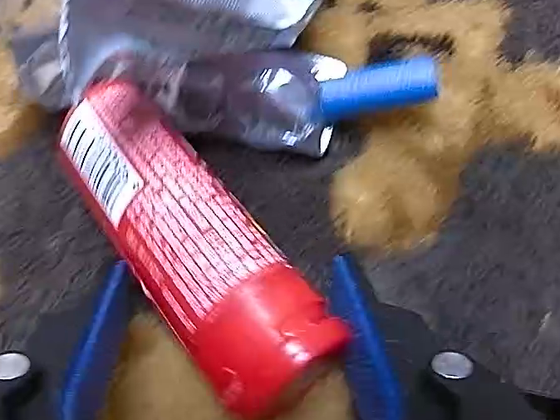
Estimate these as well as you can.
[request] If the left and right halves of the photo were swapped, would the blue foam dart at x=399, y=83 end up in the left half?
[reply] yes
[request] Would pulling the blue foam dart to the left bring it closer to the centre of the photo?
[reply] yes
